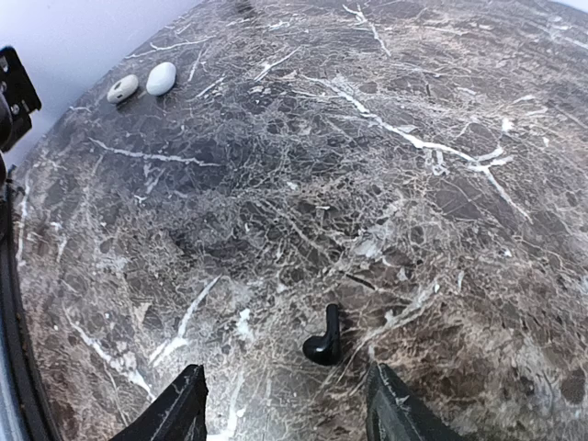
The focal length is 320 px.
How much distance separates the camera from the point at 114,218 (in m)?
0.257

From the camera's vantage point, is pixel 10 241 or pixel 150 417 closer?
pixel 150 417

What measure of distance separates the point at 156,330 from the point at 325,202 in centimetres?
13.4

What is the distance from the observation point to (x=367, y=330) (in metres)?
0.143

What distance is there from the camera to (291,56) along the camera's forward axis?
30.5cm

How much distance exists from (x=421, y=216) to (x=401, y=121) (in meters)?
0.080

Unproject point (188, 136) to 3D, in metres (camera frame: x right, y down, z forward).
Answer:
(-0.092, -0.081, 0.283)

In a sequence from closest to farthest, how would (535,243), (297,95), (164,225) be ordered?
(535,243) < (164,225) < (297,95)

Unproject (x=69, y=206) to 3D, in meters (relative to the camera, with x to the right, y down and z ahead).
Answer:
(-0.247, -0.017, 0.303)

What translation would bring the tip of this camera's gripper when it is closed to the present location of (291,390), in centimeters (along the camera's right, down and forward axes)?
(0.3, 3.1, 4.5)

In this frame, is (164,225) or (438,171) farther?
(164,225)

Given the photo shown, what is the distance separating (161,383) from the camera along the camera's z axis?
0.525ft

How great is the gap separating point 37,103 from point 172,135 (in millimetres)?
138

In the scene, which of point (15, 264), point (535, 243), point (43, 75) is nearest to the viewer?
point (535, 243)

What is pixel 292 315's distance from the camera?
0.524 ft

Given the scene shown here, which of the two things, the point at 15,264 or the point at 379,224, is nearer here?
the point at 379,224

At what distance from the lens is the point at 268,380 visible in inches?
5.68

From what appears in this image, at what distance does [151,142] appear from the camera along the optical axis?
302mm

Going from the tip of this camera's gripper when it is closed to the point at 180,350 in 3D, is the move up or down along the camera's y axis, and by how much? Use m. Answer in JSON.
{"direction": "down", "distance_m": 0.024}

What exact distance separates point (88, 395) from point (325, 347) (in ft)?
0.567

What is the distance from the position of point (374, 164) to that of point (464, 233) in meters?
0.073

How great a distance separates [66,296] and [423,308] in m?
0.275

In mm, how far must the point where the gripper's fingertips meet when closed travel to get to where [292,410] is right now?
55

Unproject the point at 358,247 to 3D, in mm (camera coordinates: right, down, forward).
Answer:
(40, 14, 169)

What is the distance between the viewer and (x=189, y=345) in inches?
6.62

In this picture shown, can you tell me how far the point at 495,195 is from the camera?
155 millimetres

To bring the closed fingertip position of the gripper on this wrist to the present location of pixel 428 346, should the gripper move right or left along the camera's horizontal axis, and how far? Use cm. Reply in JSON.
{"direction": "right", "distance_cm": 6.6}
